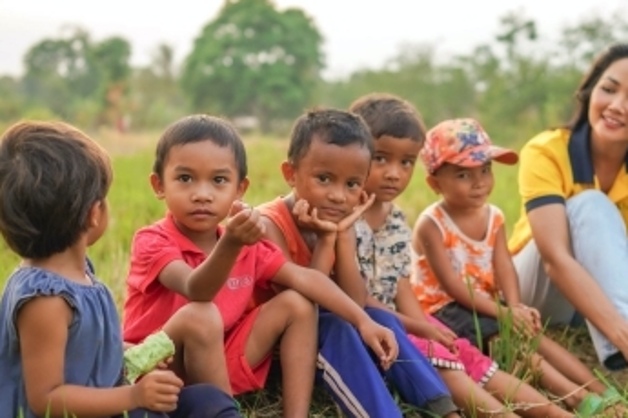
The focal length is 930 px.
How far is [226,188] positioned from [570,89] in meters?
16.4

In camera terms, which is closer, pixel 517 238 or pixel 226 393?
pixel 226 393

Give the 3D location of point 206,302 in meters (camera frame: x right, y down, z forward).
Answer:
(-0.26, 0.23, 2.30)

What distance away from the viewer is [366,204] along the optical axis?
2660mm

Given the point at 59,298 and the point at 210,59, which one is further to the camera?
the point at 210,59

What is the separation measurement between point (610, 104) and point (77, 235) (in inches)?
74.5

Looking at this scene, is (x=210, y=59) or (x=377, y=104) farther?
(x=210, y=59)

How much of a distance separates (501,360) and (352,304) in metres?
0.71

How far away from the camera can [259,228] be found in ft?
6.84

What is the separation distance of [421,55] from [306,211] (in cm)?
2314

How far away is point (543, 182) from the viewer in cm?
314

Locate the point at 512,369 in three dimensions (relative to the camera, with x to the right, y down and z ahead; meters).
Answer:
(0.63, 0.51, 2.92)

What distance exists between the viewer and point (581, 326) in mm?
3456

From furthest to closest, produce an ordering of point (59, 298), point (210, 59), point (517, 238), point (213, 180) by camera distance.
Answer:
point (210, 59), point (517, 238), point (213, 180), point (59, 298)

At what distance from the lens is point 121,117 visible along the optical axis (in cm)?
3198

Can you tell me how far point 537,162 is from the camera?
3164 millimetres

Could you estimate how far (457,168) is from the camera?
10.0 feet

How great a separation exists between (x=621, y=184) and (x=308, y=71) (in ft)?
111

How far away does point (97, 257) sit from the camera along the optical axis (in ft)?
15.9

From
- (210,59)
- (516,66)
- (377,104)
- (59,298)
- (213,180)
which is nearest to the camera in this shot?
(59,298)

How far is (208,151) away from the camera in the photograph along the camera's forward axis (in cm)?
239

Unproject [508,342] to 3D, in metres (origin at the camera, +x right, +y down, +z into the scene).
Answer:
(0.62, 0.43, 2.93)

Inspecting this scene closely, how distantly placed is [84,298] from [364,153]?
0.92m
